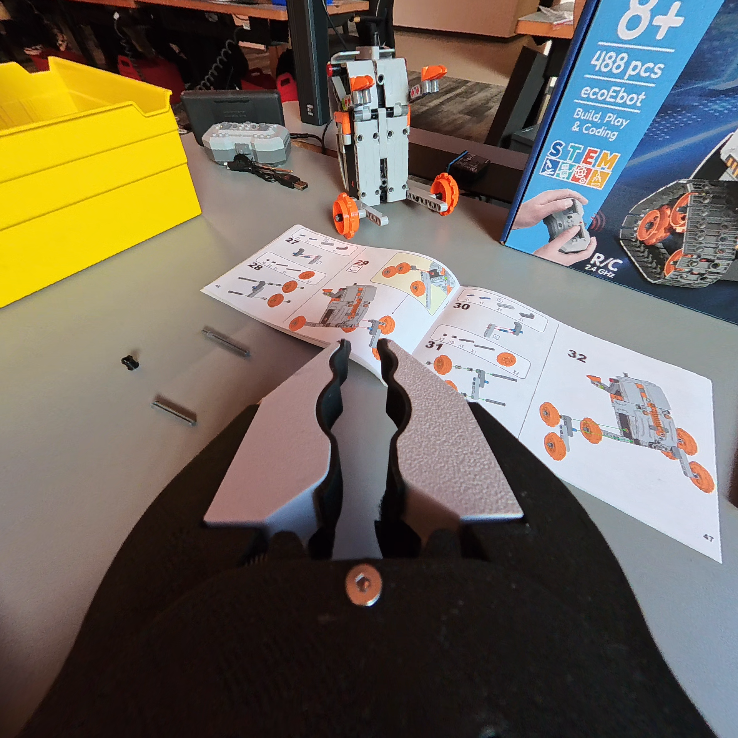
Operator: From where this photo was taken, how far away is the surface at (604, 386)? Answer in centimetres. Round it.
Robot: 21cm
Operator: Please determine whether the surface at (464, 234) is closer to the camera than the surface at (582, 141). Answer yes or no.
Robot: No
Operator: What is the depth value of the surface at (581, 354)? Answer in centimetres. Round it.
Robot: 22cm
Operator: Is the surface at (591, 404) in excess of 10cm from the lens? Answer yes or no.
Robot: Yes
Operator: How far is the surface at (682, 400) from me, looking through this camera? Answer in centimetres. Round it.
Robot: 20cm
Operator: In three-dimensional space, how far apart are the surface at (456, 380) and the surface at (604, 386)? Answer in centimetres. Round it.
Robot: 10cm
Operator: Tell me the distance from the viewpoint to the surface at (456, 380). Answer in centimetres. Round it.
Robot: 20cm
